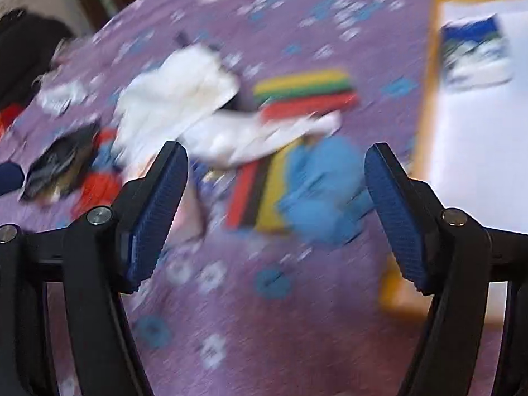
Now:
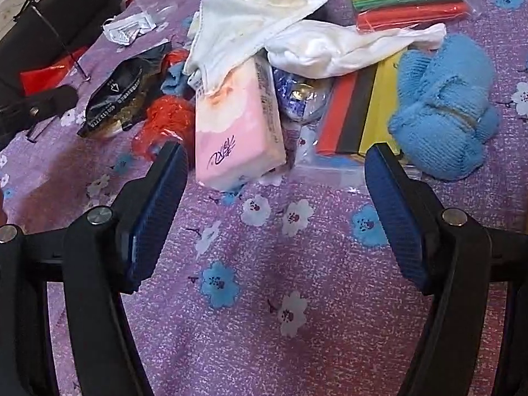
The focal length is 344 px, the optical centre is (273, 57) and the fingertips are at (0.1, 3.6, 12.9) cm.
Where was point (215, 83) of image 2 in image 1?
[140, 165]
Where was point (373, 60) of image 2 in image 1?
[270, 150]
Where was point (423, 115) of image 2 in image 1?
[303, 200]
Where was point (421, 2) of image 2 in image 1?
[318, 93]
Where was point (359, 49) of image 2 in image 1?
[258, 140]
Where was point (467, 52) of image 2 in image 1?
[339, 150]
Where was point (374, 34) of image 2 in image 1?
[273, 125]
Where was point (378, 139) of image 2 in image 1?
[268, 218]
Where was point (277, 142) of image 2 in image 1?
[192, 217]
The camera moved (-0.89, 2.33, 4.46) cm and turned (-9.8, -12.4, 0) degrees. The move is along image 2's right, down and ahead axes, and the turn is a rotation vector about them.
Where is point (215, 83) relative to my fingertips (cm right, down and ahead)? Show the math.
Same point in image 1: (140, 165)
Lens distortion: too large to triangulate
Depth ~ 22.1 cm
Right of the camera = (x - centre x) * depth / focal length = (215 - 273) * 22.1 / 344 = -3.7 cm
Down from the camera = (y - centre y) * depth / focal length = (83 - 57) * 22.1 / 344 = 1.7 cm
From the fingertips = (right, down, depth) - fingertips = (-3.7, 1.7, 22.1) - (0.1, 3.6, 12.9) = (-3.8, -1.9, 9.2) cm
Between the fingers? no
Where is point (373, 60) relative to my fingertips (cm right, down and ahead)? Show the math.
Same point in image 1: (270, 150)
Lens distortion: too large to triangulate
Depth ~ 19.4 cm
Right of the camera ~ 5.8 cm
Down from the camera ~ 0.2 cm
From the fingertips = (right, down, depth) - fingertips = (5.8, 0.2, 19.4) - (0.1, 3.6, 12.9) = (5.7, -3.4, 6.5) cm
Between the fingers? no
